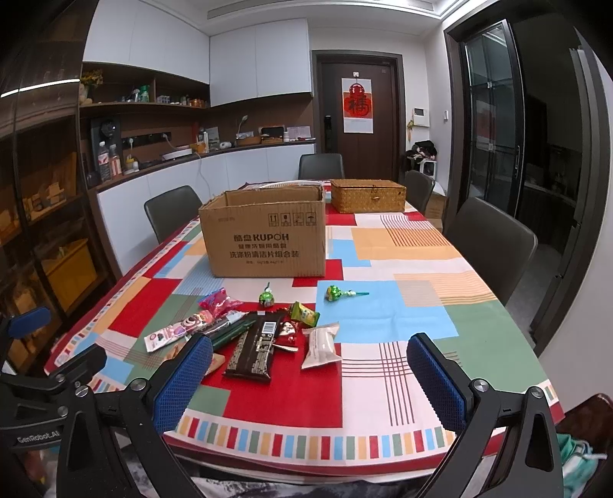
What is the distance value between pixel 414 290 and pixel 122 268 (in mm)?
1281

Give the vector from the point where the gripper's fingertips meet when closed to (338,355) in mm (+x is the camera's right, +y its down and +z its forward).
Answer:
(34, 75, 144)

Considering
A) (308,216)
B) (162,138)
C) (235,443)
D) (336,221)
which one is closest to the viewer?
(235,443)

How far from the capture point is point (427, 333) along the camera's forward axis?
31.0 cm

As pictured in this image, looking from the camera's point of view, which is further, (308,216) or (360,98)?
(360,98)

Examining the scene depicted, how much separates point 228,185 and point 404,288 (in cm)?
219.8

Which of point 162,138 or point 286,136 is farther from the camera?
point 286,136

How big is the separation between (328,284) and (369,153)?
8.046ft

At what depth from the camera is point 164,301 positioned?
0.40m

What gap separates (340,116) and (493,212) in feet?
7.39

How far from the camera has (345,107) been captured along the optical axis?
217.2 cm

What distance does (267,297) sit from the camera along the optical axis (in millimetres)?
373

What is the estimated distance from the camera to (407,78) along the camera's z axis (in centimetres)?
177.1

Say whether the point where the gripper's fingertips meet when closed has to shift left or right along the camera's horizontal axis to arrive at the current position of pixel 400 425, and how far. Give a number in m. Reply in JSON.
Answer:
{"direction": "right", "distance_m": 0.096}

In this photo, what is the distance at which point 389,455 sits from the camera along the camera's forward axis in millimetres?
167

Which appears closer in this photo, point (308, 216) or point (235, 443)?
point (235, 443)

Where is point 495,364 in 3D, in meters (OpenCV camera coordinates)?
(0.263, 0.142, 0.236)

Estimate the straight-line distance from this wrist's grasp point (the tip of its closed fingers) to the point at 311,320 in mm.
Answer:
202

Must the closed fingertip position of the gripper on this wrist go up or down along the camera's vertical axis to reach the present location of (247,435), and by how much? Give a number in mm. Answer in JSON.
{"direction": "down", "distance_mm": 144}

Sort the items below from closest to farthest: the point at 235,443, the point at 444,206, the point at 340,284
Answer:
the point at 235,443 < the point at 340,284 < the point at 444,206

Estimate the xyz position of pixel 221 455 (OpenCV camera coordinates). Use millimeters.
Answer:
(-91, 197, 171)

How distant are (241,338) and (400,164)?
255.3 cm

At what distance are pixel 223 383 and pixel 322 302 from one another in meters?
0.20

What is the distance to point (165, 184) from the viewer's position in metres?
1.25

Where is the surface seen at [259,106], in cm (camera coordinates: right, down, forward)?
(-53.3, -165.8, 205.1)

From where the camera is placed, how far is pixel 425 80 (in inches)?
68.68

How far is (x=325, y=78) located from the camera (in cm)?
200.7
